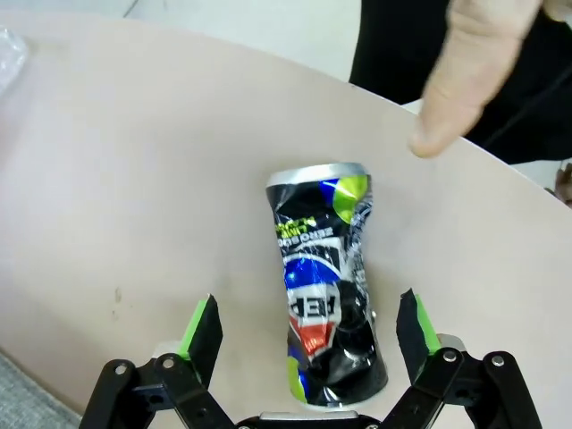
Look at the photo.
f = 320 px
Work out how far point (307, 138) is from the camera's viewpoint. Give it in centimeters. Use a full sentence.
In camera coordinates, point (307, 138) has a depth of 18.1 cm.
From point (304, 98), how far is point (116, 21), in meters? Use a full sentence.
Between point (304, 98) and point (116, 21), the distance is 0.151 m.
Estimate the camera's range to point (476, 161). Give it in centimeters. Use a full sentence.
In camera coordinates, point (476, 161) has a depth of 18.5 cm.
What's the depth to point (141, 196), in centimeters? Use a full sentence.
Point (141, 196) appears at a camera distance of 17.7 cm.
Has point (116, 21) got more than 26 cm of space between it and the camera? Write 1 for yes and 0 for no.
0
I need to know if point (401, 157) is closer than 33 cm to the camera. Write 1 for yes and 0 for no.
1
